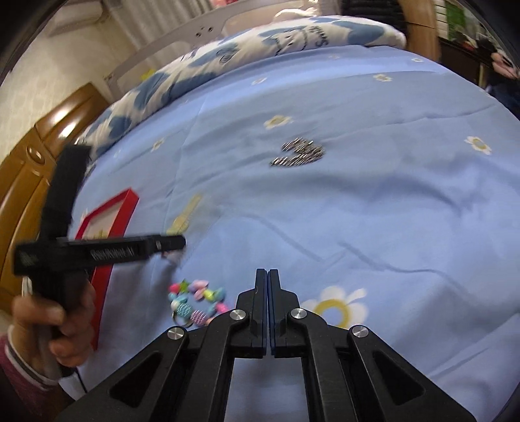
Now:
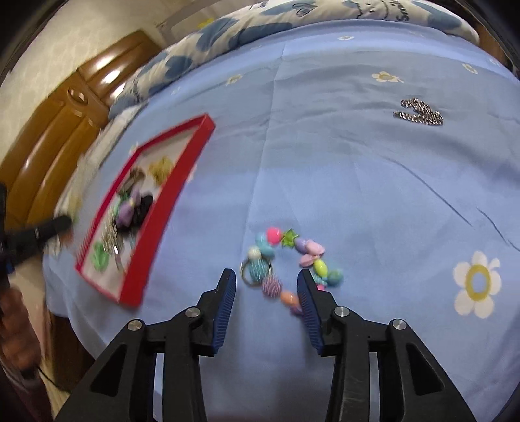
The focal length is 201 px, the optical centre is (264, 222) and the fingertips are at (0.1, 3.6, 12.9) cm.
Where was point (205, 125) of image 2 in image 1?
[128, 199]
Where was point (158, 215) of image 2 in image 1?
[99, 280]
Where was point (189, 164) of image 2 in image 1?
[118, 236]
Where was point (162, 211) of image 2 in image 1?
[102, 277]
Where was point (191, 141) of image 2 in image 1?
[117, 216]
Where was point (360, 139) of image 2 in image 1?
[229, 200]
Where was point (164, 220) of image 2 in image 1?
[105, 284]
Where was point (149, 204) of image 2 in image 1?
[94, 270]
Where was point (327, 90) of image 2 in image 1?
[220, 151]
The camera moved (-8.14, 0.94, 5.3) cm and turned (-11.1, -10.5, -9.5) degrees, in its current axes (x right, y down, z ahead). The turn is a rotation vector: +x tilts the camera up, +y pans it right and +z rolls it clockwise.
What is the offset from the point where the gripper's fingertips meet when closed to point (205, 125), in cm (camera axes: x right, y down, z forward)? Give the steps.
In image 1: (128, 199)
Lens distortion: too large to triangulate
Depth: about 26.2 cm
Right of the camera: about -8.7 cm
Down from the camera: about -14.4 cm
From the fingertips = (right, down, depth) - fingertips = (-8.7, -14.4, 26.2) - (0.1, 3.6, 12.9) = (-8.8, -18.0, 13.3) cm
Between the fingers? no
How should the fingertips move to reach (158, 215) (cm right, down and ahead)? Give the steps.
In image 1: (99, 280)
Lens distortion: too large to triangulate
Depth: about 19.3 cm
Right of the camera: about -11.3 cm
Down from the camera: about -0.8 cm
From the fingertips = (right, down, depth) - fingertips = (-11.3, -0.8, 19.3) - (0.1, 3.6, 12.9) = (-11.4, -4.4, 6.4) cm
Between the fingers? no
